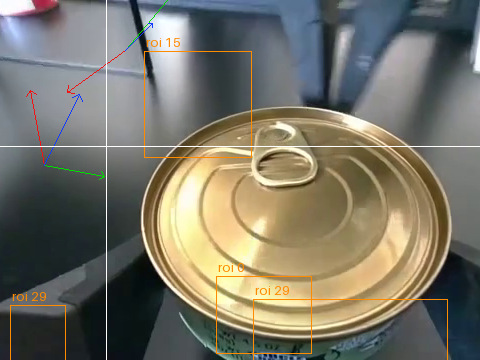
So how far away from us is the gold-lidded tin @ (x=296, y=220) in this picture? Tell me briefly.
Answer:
89 millimeters, roughly.
